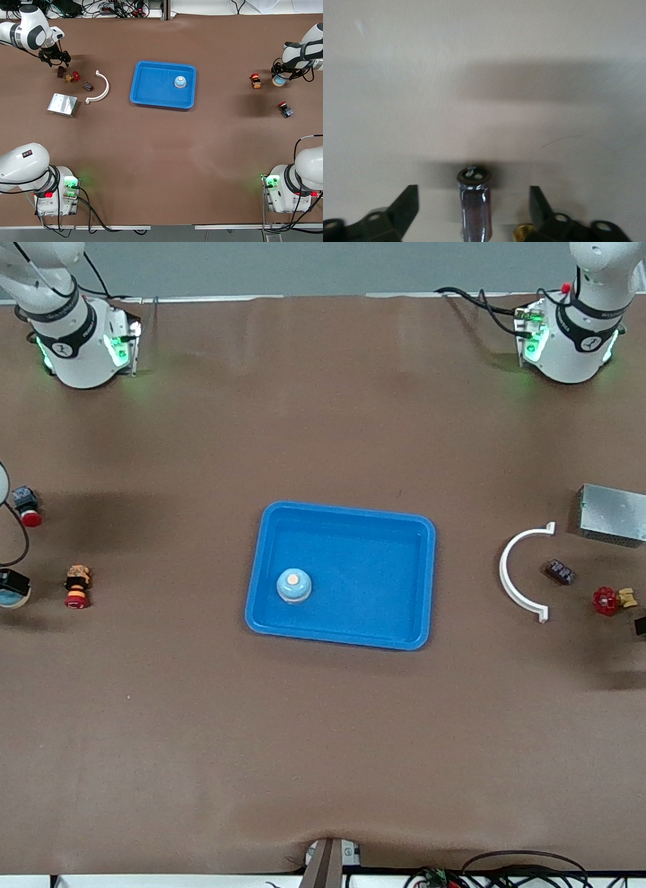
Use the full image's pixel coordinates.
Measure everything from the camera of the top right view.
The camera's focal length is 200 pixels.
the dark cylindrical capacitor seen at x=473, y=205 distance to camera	6.3 inches
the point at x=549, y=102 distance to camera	6.3 inches
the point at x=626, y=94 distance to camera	6.0 inches
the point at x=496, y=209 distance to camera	7.5 inches
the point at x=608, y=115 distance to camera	6.2 inches
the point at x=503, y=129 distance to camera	6.7 inches
